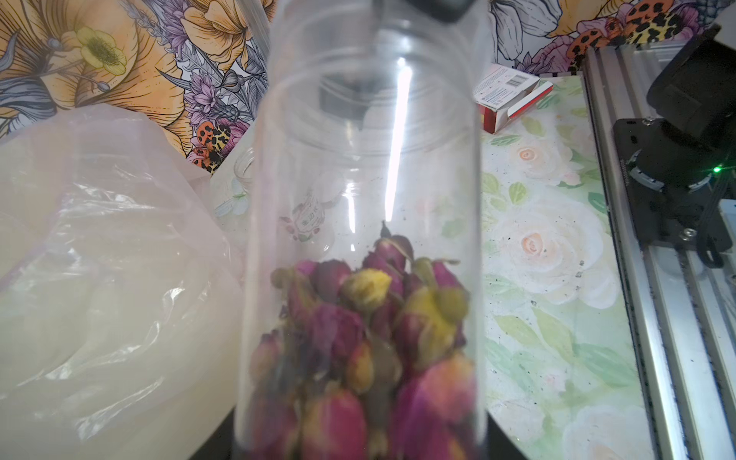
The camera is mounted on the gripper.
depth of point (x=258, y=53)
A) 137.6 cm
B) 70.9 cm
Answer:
B
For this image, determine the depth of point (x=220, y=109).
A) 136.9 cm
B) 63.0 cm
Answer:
B
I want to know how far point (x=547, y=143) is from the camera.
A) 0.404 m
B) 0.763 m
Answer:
A
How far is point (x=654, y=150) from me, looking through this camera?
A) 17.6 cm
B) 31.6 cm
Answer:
B
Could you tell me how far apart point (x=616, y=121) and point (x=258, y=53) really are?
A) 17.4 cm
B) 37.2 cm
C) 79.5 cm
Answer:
C
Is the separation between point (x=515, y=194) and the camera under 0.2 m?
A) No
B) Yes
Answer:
A
